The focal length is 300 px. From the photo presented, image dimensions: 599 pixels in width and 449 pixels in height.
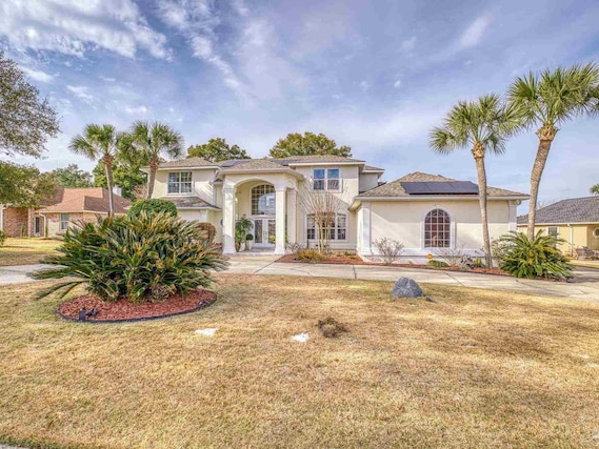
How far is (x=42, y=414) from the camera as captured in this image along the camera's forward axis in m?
2.60

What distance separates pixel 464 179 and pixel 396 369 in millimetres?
16638

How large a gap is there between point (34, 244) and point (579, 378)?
95.7 feet

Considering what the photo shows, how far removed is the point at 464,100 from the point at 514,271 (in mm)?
7166

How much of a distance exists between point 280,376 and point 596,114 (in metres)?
14.3

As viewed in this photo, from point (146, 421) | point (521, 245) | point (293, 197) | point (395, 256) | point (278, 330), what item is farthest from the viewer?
point (293, 197)

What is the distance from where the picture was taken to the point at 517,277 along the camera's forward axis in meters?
11.0

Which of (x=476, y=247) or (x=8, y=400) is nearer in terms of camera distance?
(x=8, y=400)

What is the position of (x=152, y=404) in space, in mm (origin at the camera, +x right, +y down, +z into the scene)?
(-1369, 1673, 2790)

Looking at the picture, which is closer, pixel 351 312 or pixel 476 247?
pixel 351 312

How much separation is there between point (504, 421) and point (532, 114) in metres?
12.9

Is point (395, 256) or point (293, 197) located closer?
point (395, 256)

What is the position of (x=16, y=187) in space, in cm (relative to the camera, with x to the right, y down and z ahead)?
(-1425, -186, 1512)

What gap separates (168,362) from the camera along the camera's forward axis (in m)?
3.65

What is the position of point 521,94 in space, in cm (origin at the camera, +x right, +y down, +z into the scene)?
(839, -493, 1131)

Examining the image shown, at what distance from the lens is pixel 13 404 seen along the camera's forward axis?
2746 mm

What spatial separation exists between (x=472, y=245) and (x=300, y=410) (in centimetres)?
1471

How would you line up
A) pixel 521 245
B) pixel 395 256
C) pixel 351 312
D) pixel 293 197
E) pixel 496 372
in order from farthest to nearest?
pixel 293 197, pixel 395 256, pixel 521 245, pixel 351 312, pixel 496 372

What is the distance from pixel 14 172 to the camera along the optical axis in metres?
14.7

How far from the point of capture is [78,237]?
5.62 metres

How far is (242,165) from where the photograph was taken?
57.0 ft

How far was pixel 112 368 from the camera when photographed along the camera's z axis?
11.4 feet

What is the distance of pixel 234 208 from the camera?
17461 millimetres
